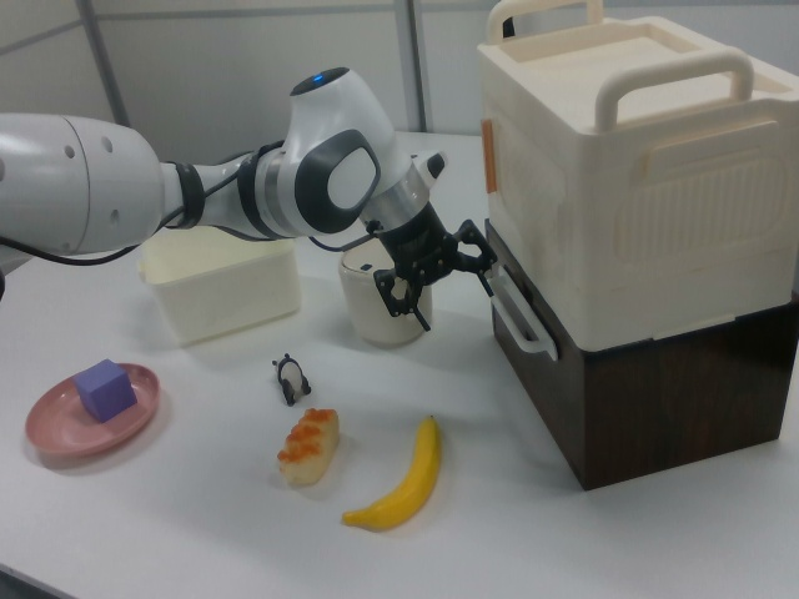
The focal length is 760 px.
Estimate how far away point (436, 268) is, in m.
0.922
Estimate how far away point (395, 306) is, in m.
0.940
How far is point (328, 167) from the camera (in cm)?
73.3
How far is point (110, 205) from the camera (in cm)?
57.0
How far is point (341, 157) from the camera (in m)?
0.741
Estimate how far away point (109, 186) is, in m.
0.566
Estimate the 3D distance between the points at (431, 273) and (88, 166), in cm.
46.0
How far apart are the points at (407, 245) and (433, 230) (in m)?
0.036
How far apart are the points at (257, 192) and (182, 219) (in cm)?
7.8
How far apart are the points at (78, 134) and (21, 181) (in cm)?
6.3
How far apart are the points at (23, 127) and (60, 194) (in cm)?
5.3
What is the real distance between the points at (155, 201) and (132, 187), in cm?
2.6
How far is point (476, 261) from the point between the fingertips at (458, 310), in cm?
7.0
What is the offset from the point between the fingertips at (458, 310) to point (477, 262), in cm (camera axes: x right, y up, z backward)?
2.1, 5.9, 3.3
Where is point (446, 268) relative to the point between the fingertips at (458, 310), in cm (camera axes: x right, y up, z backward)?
-1.9, 5.1, 4.9
